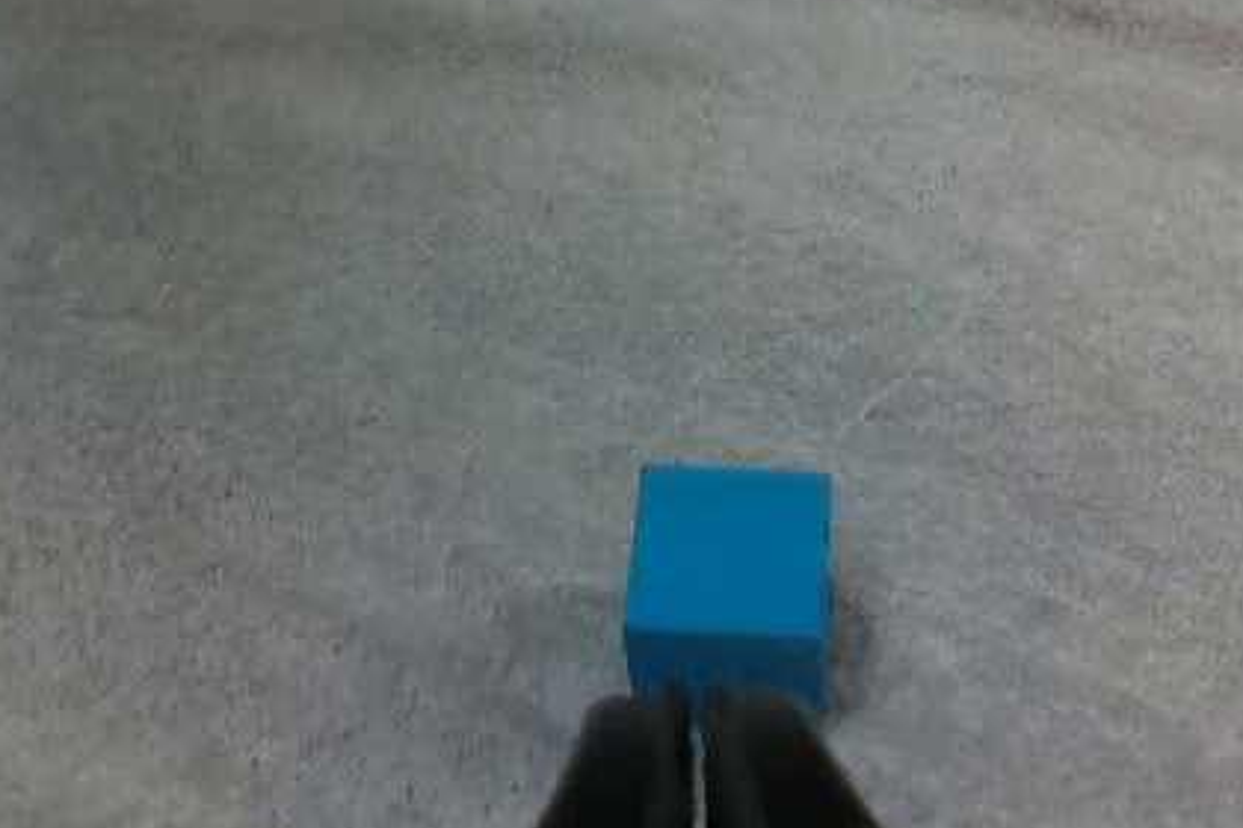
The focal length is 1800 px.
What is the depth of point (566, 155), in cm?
48.8
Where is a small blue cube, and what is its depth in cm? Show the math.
Position in the image: (729, 586)
Edges: (629, 584), (830, 592)
Size in pixels = sqrt((830 - 629)^2 + (592 - 584)^2) = 201 px
True size ≈ 4.0 cm
Depth = focal length * true size / size in pixels = 1800 * 4.0 / 201 = 35.8 cm
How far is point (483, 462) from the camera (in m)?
0.42
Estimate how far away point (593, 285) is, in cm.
45.4
